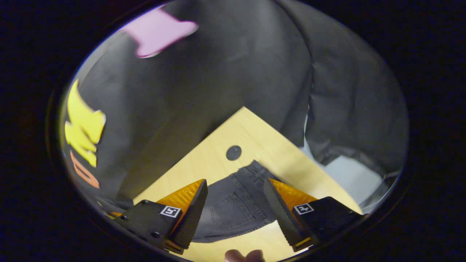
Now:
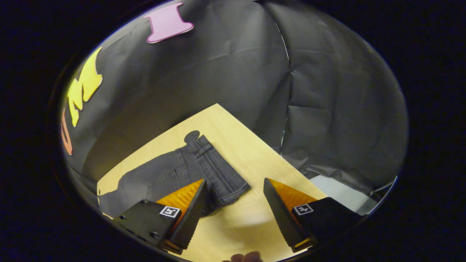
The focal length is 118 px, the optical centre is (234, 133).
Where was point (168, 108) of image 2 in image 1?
[198, 122]
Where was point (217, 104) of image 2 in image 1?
[244, 107]
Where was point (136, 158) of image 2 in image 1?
[178, 175]
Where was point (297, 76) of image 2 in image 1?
[318, 68]
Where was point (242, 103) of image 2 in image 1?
[269, 101]
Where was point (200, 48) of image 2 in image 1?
[214, 50]
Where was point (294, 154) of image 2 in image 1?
[317, 138]
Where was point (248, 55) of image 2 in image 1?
[269, 50]
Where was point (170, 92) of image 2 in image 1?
[195, 106]
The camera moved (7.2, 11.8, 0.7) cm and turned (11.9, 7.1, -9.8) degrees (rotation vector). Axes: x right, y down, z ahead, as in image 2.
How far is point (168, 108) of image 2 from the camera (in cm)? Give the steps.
Match in image 1: (198, 122)
Lens distortion: too large to triangulate
Estimated depth ≈ 39.0 cm
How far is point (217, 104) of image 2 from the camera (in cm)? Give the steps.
Match in image 1: (244, 107)
Lens distortion: too large to triangulate
Estimated depth ≈ 45.5 cm
